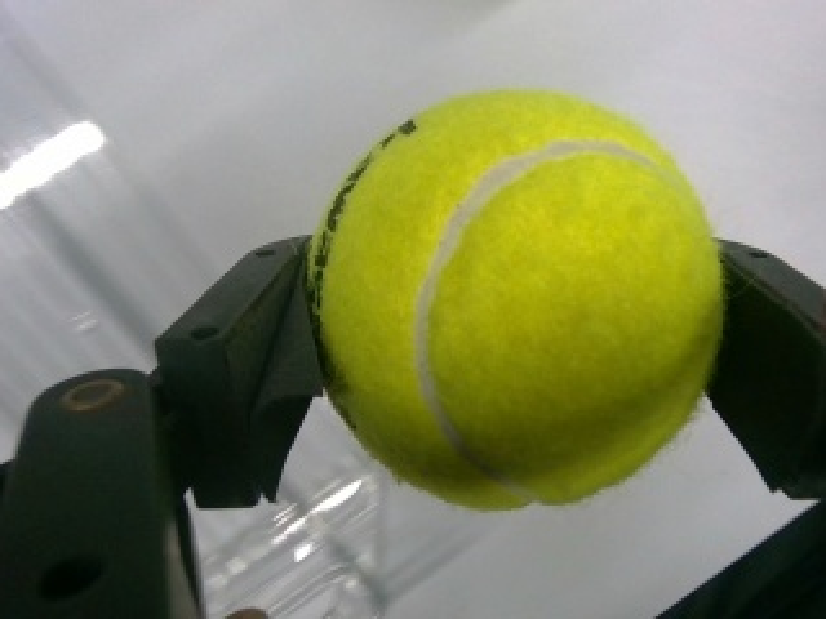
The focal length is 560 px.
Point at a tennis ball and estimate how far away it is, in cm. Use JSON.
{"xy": [514, 290], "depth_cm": 7.6}
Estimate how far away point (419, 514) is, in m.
0.238
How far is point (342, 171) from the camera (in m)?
0.211
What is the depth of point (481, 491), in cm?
8.7
